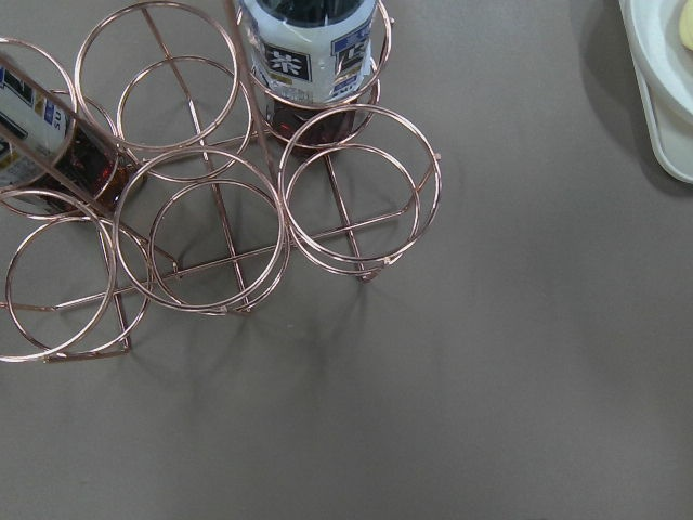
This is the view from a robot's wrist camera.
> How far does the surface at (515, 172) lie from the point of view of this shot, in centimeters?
39.7 centimetres
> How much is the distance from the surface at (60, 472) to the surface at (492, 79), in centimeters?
43.3 centimetres
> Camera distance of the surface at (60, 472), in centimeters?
34.3 centimetres
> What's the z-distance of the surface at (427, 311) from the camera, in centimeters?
37.6 centimetres
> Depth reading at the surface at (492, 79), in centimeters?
40.7 centimetres
